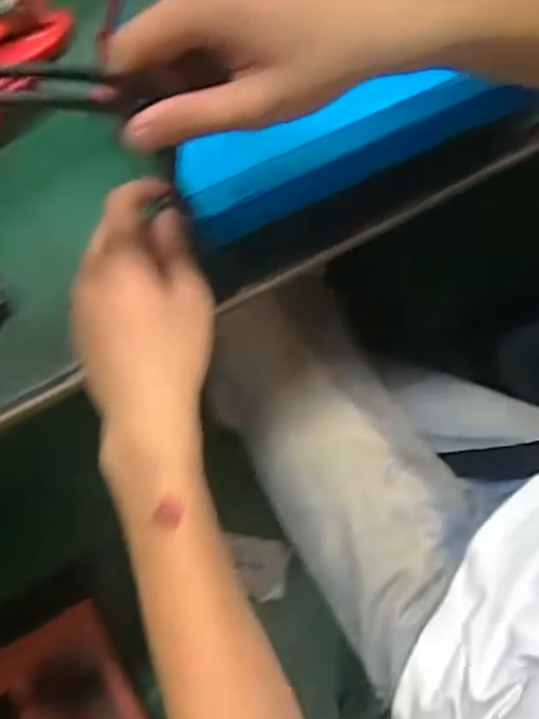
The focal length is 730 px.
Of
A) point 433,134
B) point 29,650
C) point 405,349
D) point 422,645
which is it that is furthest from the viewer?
point 405,349

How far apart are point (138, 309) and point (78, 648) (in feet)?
2.650

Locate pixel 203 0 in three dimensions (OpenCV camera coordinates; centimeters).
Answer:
(-2.8, -15.5, 30.9)

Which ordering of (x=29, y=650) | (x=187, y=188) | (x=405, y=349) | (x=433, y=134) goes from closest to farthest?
1. (x=187, y=188)
2. (x=433, y=134)
3. (x=29, y=650)
4. (x=405, y=349)

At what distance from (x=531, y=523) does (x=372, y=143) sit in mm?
331

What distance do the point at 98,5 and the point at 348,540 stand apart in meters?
0.517

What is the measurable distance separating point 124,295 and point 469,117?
26.1cm

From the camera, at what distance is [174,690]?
0.373 metres

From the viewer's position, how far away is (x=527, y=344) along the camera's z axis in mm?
1192

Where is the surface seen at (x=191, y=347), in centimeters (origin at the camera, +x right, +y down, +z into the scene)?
(-4.4, -0.7, 41.4)

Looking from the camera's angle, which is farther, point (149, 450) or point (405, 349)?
point (405, 349)

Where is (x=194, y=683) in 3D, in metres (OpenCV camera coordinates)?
(-0.037, 0.162, 0.373)

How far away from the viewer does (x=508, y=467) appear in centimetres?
61.2

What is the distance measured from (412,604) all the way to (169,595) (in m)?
0.253

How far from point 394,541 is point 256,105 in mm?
380

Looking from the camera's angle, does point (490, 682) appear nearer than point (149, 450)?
No

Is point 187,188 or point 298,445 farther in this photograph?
point 298,445

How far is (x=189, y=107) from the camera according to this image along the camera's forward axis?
1.112ft

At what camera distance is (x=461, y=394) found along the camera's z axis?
0.681 m

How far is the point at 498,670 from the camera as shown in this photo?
0.520 meters

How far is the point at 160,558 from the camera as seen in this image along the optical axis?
0.386 meters

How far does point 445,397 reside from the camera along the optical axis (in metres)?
0.675

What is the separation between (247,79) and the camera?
1.094 feet
